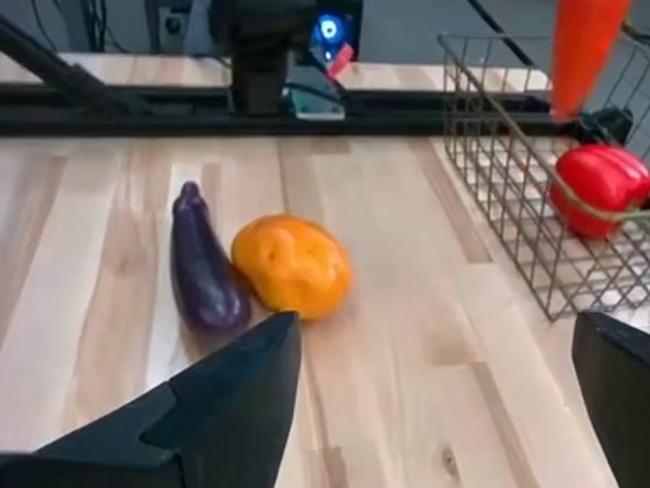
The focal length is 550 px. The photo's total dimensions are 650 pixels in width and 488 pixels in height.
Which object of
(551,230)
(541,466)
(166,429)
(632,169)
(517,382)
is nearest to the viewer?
(166,429)

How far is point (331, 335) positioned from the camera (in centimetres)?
38.4

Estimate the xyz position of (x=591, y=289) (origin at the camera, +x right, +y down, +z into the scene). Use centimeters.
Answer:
(21.9, 3.7, 42.6)

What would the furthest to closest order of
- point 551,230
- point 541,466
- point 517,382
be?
point 551,230 > point 517,382 > point 541,466

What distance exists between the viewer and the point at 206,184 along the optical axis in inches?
20.11

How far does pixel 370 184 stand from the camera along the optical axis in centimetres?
52.5

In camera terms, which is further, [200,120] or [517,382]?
[200,120]

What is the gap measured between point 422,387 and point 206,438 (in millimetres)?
304

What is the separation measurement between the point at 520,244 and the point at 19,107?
1.598ft

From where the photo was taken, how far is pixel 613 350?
84 mm

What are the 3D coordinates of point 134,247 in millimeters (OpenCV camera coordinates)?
(-144, 3, 443)

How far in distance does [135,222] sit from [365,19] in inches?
127.34

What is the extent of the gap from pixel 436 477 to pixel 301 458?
0.078m

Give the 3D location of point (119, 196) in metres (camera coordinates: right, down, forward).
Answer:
(-0.172, -0.040, 0.491)

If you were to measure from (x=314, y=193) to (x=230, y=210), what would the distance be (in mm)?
77

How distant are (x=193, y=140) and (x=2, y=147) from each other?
0.164m

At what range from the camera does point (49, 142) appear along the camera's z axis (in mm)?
548

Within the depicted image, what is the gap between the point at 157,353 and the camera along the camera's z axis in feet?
1.205

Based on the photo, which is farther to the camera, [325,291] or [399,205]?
[399,205]

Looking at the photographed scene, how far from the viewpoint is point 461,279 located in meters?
0.430

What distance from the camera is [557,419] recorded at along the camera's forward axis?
33.5 centimetres

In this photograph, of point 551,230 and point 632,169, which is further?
point 551,230

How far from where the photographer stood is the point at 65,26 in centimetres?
160.3
